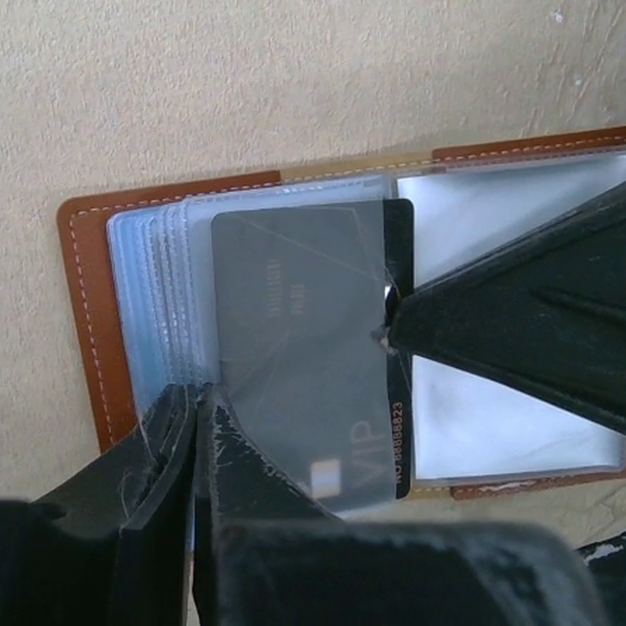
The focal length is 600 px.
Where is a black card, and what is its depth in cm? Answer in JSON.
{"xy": [313, 262], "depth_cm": 15.2}
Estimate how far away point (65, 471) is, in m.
0.160
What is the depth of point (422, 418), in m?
0.166
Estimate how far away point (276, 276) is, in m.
0.151
